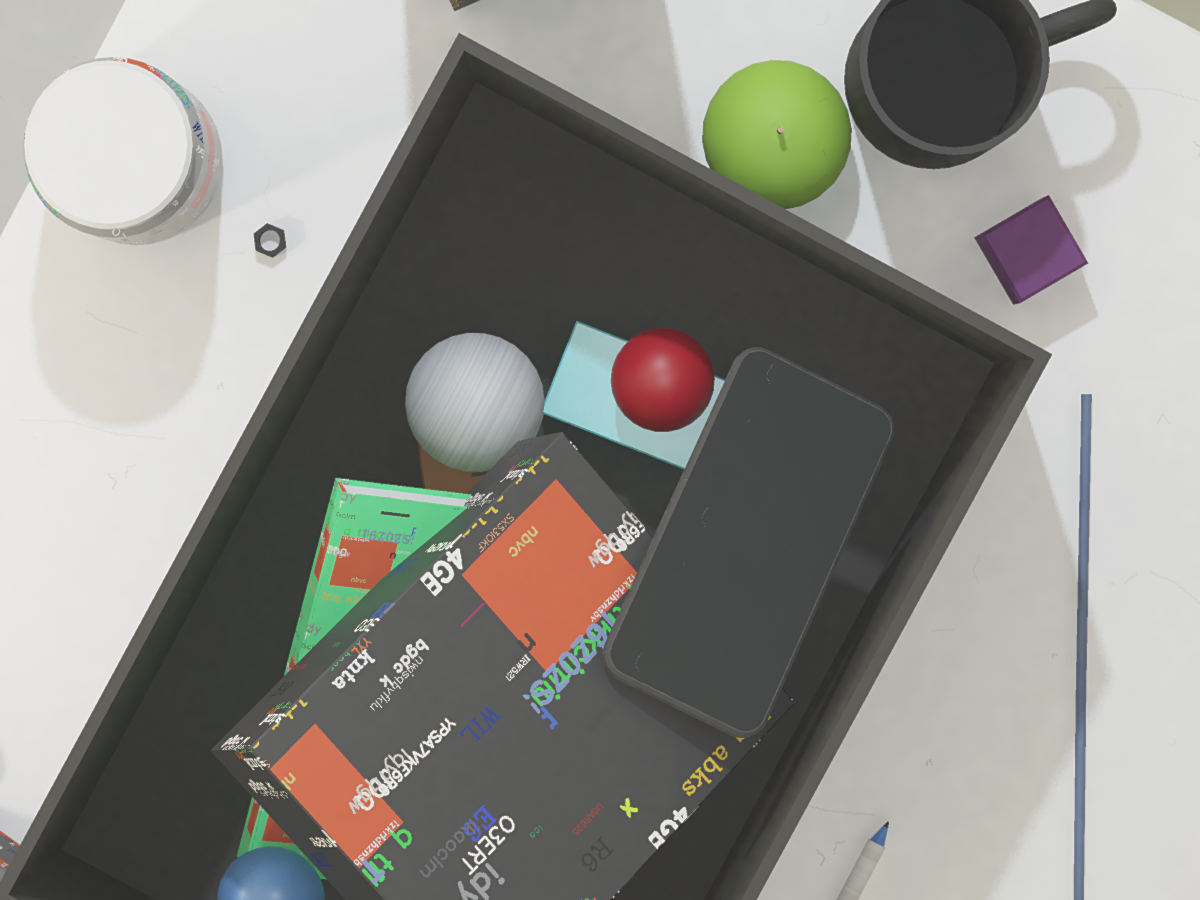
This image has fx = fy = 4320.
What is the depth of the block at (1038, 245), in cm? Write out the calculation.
Physical size ≈ 3.6 cm
Opposite edges: (994, 272), (1068, 228)
Size in the image = √((1068 - 994)² + (272 - 228)²) = 86 px
Depth = focal length × physical size / size in the image = 4320 × 3.6 / 86 = 180.8 cm
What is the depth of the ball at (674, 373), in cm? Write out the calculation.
Physical size ≈ 4.2 cm
Opposite edges: (616, 403), (708, 357)
Size in the image = √((708 - 616)² + (403 - 357)²) = 103 px
Depth = focal length × physical size / size in the image = 4320 × 4.2 / 103 = 176.2 cm
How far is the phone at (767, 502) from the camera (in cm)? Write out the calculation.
Physical size ≈ 14.6 cm
Opposite edges: (674, 707), (824, 378)
Size in the image = √((824 - 674)² + (707 - 378)²) = 362 px
Depth = focal length × physical size / size in the image = 4320 × 14.6 / 362 = 174.2 cm
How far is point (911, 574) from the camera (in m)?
1.691
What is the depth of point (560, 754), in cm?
167.2
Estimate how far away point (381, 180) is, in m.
1.663
